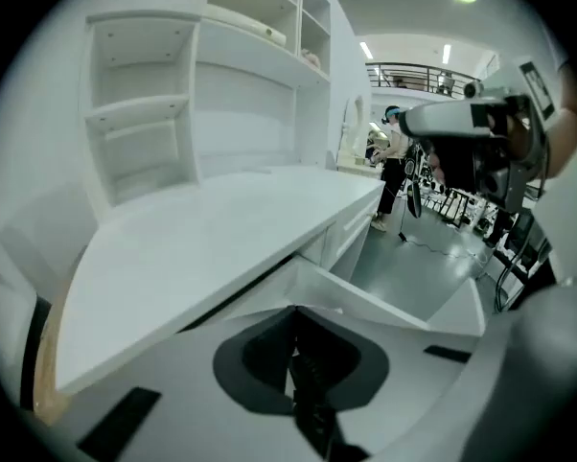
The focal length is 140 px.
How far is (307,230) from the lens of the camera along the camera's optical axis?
0.610 feet

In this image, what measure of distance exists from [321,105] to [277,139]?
326mm

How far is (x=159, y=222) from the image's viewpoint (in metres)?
0.199

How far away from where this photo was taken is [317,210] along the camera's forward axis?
248 mm

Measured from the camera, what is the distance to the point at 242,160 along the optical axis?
26.59 inches

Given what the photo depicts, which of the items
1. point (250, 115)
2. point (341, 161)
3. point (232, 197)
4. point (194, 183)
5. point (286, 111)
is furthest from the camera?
point (341, 161)

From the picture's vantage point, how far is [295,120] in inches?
31.65

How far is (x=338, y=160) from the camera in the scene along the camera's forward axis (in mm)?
1369

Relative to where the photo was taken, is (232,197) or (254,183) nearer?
(232,197)

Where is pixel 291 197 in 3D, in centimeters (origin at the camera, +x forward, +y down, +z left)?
(30.0, -7.0, -0.7)

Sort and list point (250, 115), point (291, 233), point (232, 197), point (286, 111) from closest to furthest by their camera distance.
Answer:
point (291, 233), point (232, 197), point (250, 115), point (286, 111)

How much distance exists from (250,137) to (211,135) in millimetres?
205

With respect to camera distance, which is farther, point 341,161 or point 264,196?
point 341,161

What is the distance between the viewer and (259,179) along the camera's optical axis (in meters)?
0.471

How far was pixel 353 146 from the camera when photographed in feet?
4.972

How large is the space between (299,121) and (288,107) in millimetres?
106

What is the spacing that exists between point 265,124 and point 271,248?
80.7cm

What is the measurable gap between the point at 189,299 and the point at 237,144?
2.381 feet

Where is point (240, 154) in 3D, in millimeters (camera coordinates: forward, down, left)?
(651, -377, 239)

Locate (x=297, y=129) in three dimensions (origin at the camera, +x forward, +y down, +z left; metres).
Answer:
(0.828, -0.656, -0.055)

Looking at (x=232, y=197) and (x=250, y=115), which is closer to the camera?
(x=232, y=197)

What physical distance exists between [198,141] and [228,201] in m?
0.452

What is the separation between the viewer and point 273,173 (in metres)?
0.594
